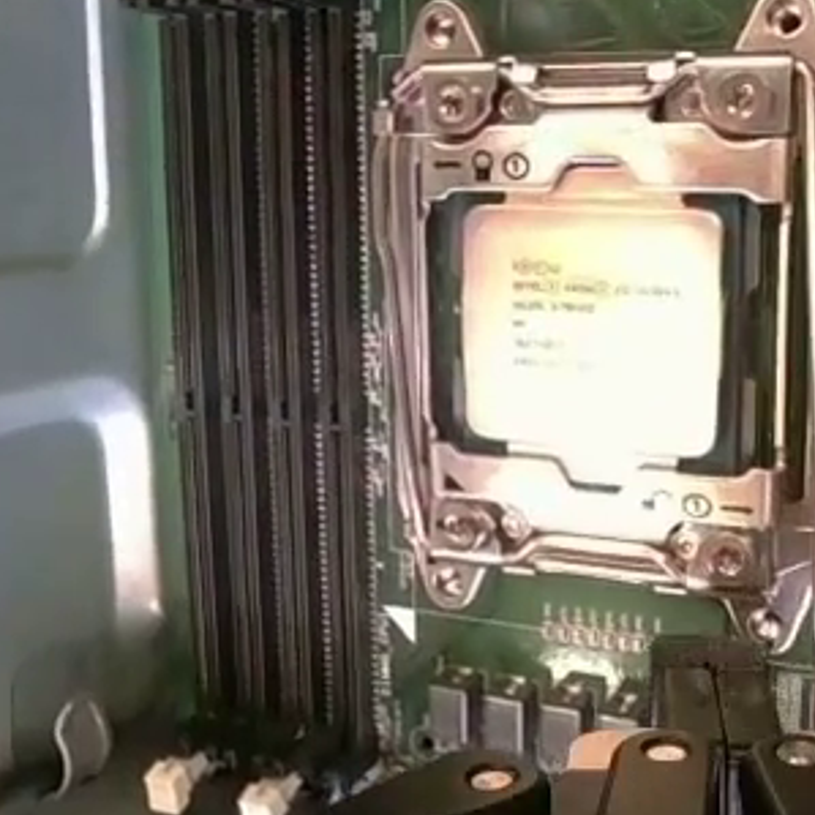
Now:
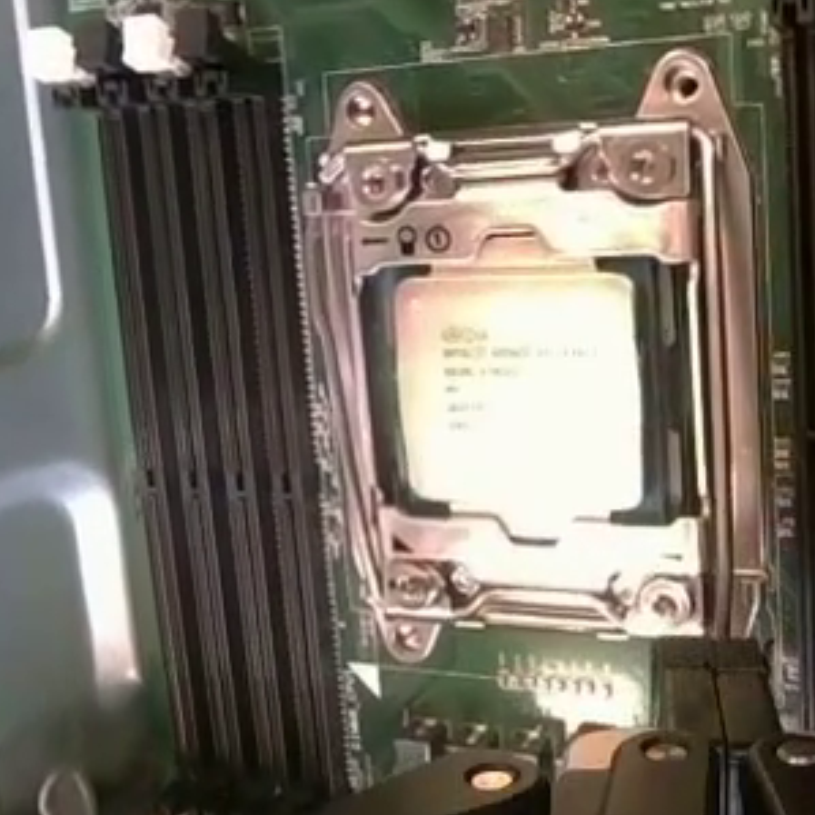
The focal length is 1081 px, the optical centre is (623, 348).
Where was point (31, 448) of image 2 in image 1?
[68, 362]
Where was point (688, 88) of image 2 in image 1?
[790, 24]
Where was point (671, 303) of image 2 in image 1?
[758, 246]
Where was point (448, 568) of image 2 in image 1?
[499, 510]
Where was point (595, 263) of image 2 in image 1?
[682, 199]
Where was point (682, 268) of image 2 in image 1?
[774, 209]
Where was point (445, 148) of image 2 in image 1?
[531, 71]
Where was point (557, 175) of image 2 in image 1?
[647, 105]
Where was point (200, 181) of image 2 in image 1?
[265, 93]
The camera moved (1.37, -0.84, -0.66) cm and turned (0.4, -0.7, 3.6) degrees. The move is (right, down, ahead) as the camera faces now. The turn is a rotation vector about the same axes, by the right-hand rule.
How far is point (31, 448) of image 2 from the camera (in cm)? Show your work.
Same point in image 1: (68, 362)
Lens distortion: small
With the camera's turn undone = (68, 362) rotated by (-0.4, 0.7, -3.6) degrees = (87, 404)
Disparity in x = 87 - 31 = 56 px
Pixels from centre = 87 - 623 = -536 px
Depth = (focal length * move right - pixels from centre * move ahead) / disparity = (1081 * 1.37 - (-536) * (-0.66)) / 56 = (1480.97 - 353.76) / 56 = 1127.21 / 56 = 20.1 cm
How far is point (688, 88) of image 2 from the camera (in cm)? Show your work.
Same point in image 1: (790, 24)
Lens distortion: small
With the camera's turn undone = (790, 24) rotated by (-0.4, 0.7, -3.6) degrees = (783, 21)
Disparity in x = 783 - 688 = 95 px
Pixels from centre = 783 - 623 = 160 px
Depth = (focal length * move right - pixels from centre * move ahead) / disparity = (1081 * 1.37 - 160 * (-0.66)) / 95 = (1480.97 - (-105.6)) / 95 = 1586.57 / 95 = 16.7 cm
